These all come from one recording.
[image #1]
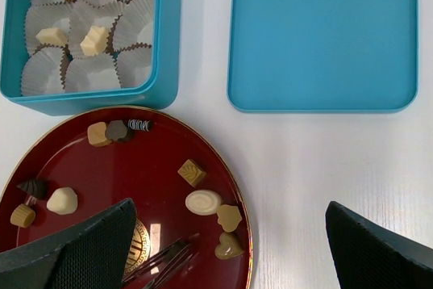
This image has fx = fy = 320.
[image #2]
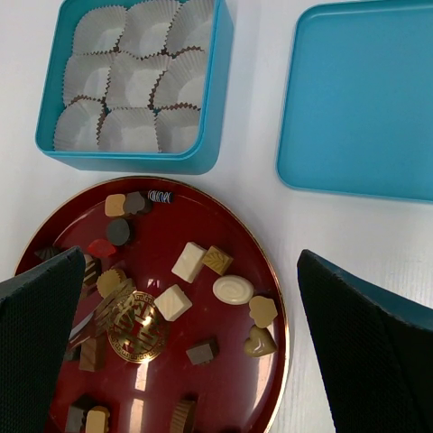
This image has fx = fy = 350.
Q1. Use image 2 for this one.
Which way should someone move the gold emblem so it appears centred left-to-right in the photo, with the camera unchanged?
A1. right

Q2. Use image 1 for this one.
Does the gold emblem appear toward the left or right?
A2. left

